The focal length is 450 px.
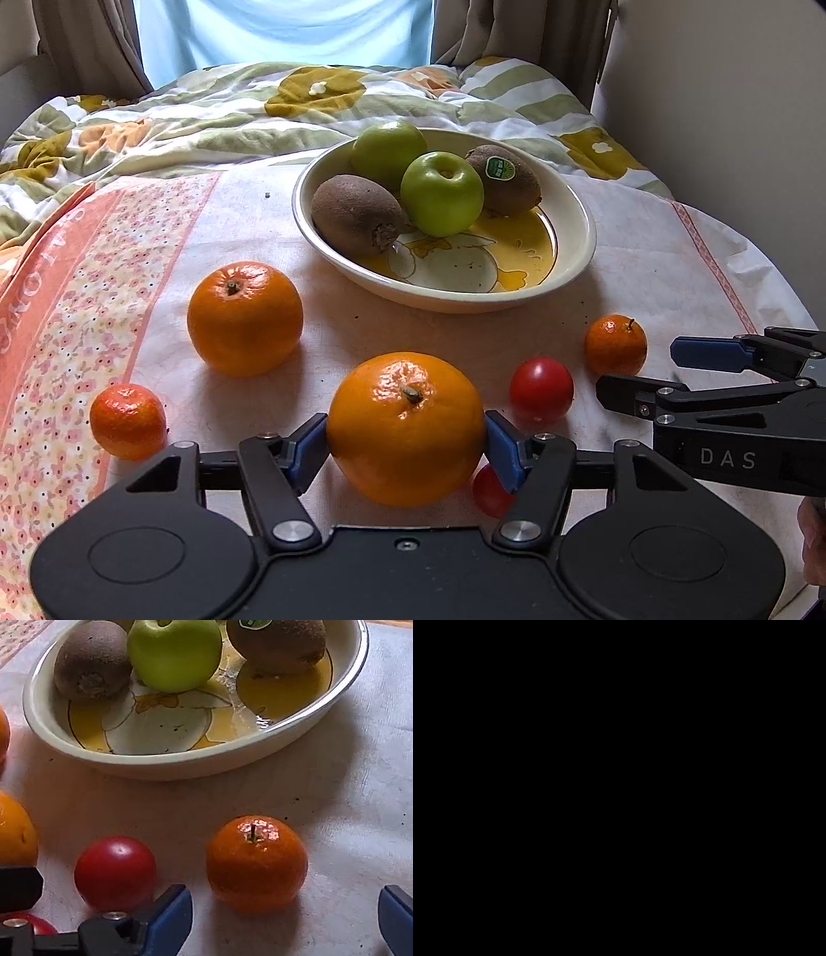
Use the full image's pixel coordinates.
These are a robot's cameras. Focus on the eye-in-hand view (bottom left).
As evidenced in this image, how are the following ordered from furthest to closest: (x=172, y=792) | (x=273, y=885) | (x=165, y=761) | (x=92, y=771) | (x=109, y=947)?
(x=92, y=771), (x=172, y=792), (x=165, y=761), (x=273, y=885), (x=109, y=947)

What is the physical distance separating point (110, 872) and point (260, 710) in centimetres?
12.1

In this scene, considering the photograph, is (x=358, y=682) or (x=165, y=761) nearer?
(x=165, y=761)

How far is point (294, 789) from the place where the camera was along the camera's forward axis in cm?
20.9

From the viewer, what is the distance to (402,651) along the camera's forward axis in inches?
10.49

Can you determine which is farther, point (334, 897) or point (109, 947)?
point (334, 897)

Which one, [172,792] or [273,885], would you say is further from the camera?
[172,792]

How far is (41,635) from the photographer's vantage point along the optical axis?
0.38m

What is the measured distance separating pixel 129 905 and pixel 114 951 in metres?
0.09

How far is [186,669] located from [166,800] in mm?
71

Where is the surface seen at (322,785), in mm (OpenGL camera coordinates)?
(54, 1, -207)

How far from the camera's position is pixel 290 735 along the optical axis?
0.646ft

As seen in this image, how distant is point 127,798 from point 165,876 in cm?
5.1

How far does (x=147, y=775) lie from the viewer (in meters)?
0.20

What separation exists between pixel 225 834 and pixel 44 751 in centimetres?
14.8

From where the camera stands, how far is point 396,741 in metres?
0.22

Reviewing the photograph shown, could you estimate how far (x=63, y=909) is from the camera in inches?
7.46

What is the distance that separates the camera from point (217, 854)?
0.535 feet

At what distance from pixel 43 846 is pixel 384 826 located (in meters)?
0.16

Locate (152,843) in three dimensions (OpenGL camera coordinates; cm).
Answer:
(-2.5, -2.5, -20.4)

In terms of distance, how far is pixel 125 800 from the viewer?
224 mm

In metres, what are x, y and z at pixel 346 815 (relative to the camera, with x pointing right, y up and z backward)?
(0.061, -0.012, -0.193)

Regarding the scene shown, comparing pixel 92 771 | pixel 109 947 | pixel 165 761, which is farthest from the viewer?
pixel 92 771
